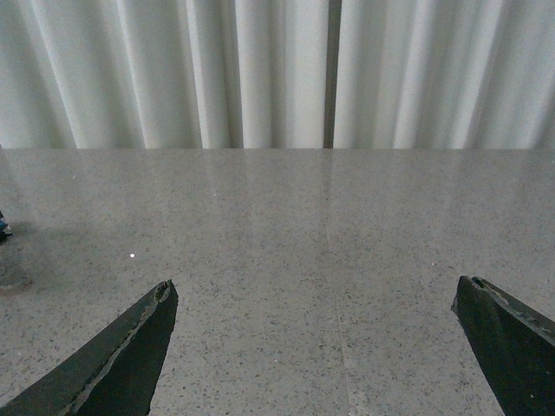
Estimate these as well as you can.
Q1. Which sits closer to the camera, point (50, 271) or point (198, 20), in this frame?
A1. Looks like point (50, 271).

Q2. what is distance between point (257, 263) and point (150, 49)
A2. The distance is about 47.2 cm.

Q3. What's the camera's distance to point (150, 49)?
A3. Depth: 61.4 cm.

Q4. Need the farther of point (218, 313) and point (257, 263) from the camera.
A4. Farther: point (257, 263)

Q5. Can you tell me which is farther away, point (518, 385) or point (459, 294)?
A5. Point (459, 294) is the more distant one.

